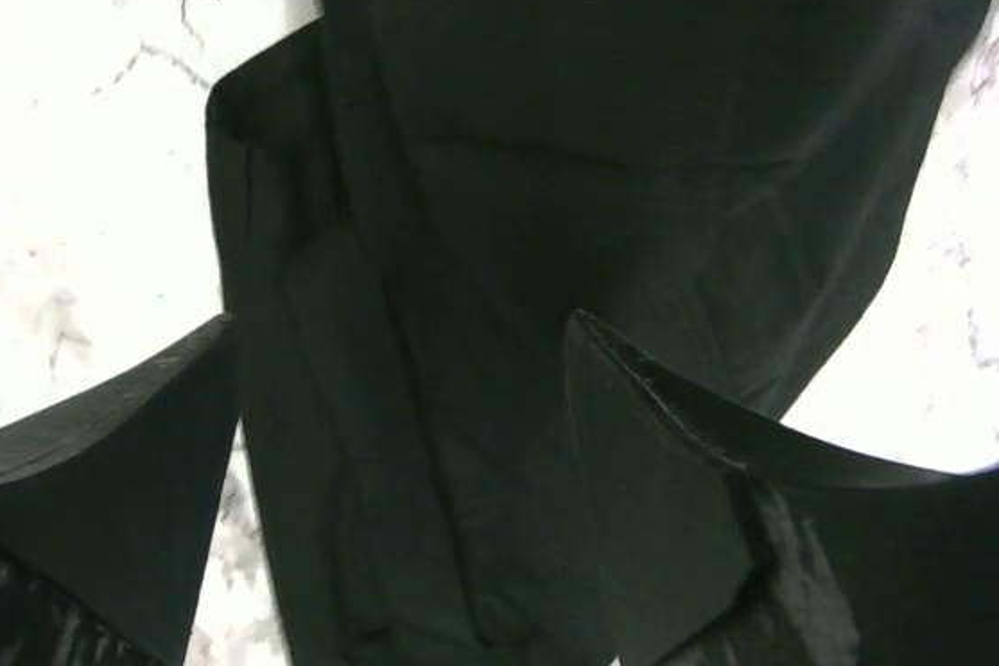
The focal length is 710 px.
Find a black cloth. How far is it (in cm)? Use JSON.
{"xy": [626, 63], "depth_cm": 23.3}
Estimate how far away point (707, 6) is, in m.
0.23
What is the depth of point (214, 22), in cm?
22.4
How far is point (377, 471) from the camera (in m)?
0.25
